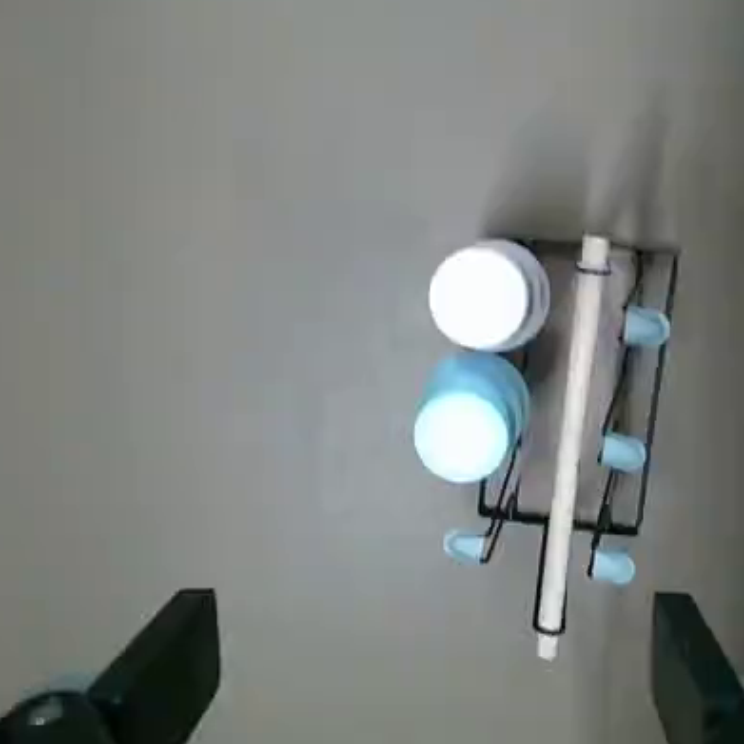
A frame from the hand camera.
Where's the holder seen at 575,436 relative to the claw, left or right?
The answer is right.
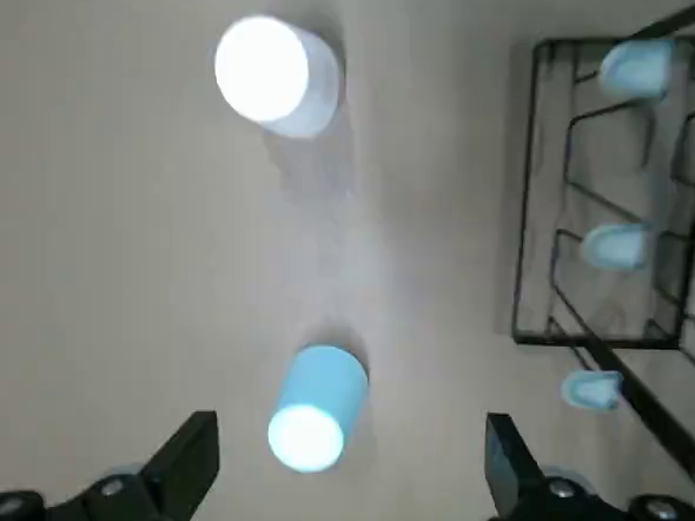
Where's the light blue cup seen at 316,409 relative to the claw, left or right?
The answer is left.
